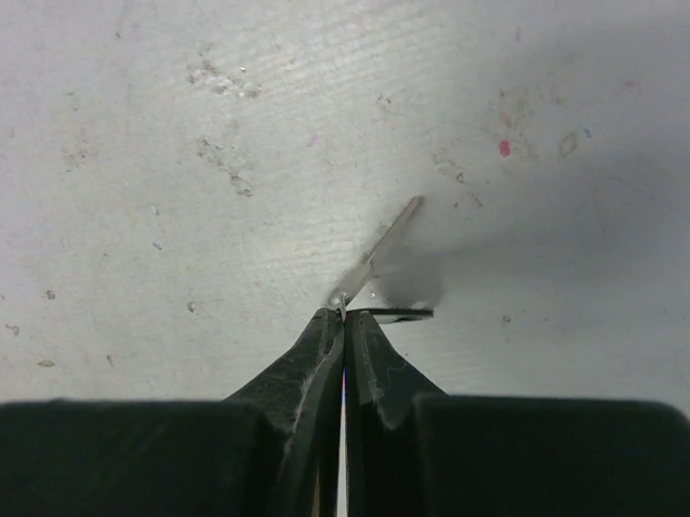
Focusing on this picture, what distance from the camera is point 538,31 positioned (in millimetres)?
147

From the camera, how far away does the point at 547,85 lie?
0.497 feet

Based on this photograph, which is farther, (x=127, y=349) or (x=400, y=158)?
(x=127, y=349)

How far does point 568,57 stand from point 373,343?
0.373 feet

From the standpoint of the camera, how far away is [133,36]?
0.176 m

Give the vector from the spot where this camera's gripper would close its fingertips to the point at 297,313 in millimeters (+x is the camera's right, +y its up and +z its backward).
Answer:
(-20, -6, -55)

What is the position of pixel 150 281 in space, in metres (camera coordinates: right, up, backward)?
(-0.089, -0.011, -0.216)

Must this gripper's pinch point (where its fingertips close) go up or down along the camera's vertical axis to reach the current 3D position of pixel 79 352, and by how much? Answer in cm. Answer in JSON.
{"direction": "down", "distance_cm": 3.1}

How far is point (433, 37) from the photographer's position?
154mm

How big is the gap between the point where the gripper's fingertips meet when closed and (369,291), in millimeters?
45

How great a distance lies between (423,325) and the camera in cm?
19.3

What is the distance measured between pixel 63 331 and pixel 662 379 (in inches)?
10.82

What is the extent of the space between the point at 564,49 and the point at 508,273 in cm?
7.9

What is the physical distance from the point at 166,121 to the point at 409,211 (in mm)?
102

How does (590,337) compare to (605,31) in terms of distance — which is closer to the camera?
(605,31)

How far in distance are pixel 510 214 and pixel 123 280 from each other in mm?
173

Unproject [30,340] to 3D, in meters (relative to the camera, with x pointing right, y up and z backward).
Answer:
(-0.166, -0.044, -0.247)

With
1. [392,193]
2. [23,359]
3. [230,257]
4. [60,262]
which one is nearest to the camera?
[392,193]

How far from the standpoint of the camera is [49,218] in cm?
21.5

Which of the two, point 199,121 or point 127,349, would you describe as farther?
point 127,349

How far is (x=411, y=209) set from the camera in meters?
0.177

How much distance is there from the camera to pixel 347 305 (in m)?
0.197

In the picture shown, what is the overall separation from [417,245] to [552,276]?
5.2 cm

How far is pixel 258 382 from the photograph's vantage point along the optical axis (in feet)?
0.280

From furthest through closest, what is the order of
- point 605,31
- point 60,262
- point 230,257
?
point 60,262 → point 230,257 → point 605,31

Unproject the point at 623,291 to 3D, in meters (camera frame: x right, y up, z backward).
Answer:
(0.103, -0.012, -0.170)

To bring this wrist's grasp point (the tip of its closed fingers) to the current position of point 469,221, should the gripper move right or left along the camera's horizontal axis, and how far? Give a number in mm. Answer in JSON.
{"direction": "right", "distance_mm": 47}
